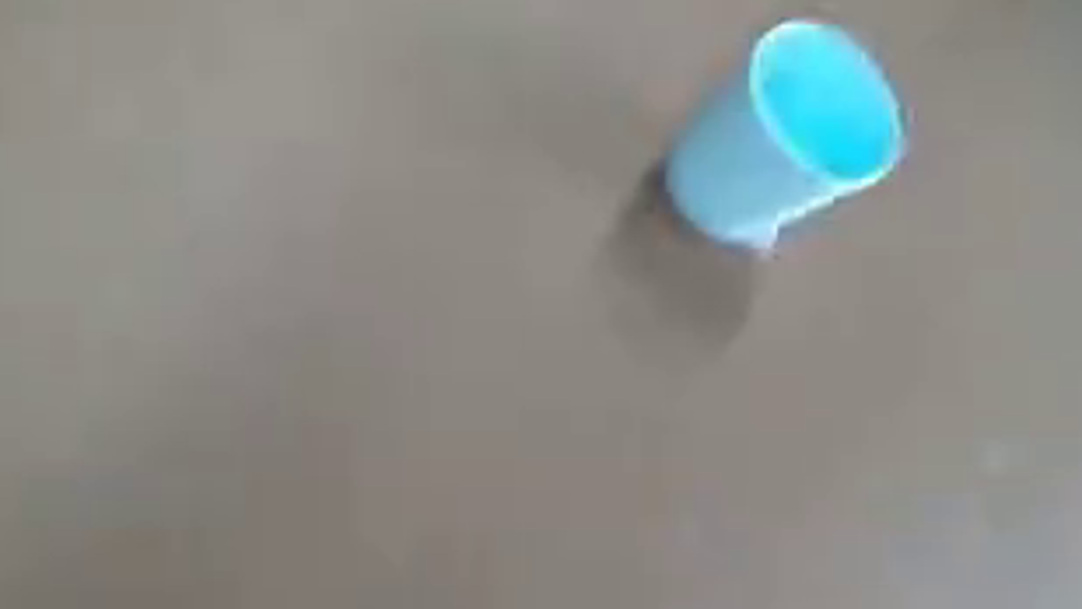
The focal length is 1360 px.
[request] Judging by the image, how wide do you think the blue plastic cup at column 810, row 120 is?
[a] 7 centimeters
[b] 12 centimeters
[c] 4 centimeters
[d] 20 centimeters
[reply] [a]
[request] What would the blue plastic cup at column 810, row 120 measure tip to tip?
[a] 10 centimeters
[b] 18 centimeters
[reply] [a]
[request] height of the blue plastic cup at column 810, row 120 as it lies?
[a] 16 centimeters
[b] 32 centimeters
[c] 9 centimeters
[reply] [c]
